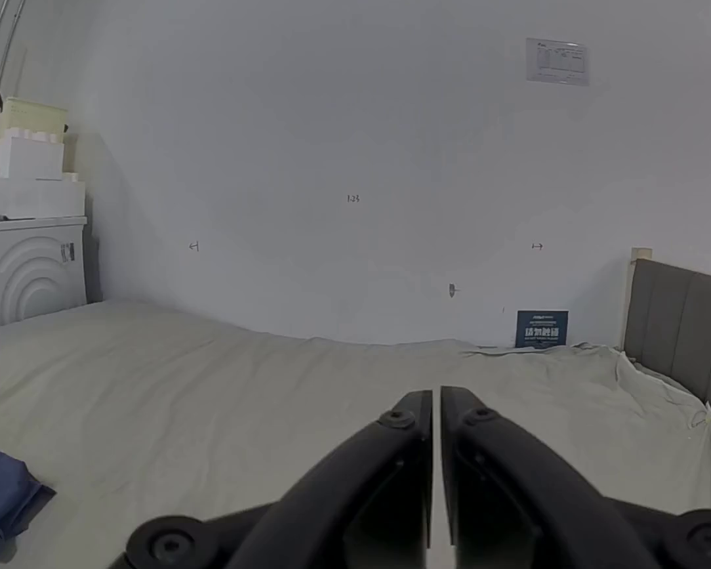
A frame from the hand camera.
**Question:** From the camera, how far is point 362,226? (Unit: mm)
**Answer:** 1222

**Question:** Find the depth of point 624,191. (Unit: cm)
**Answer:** 98.3

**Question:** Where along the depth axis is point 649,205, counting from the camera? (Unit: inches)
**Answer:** 38.0

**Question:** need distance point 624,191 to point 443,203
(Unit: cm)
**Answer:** 62.9

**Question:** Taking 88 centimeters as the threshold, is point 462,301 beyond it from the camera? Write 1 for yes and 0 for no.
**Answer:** 1

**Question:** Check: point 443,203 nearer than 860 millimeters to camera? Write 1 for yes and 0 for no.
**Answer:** 0

